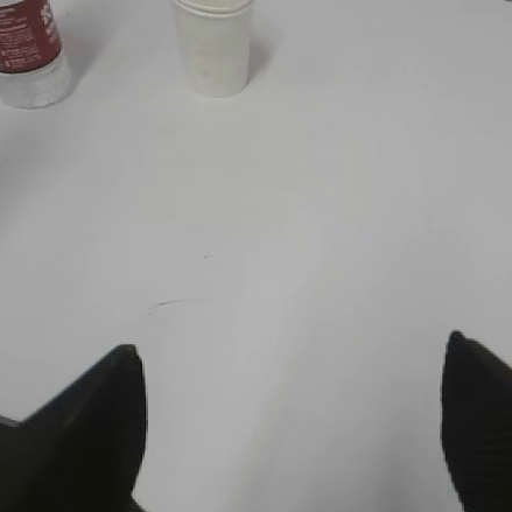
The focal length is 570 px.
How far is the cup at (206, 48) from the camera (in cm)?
47.9
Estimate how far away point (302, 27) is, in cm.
59.9
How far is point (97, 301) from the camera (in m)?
0.38
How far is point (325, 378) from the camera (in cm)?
36.0
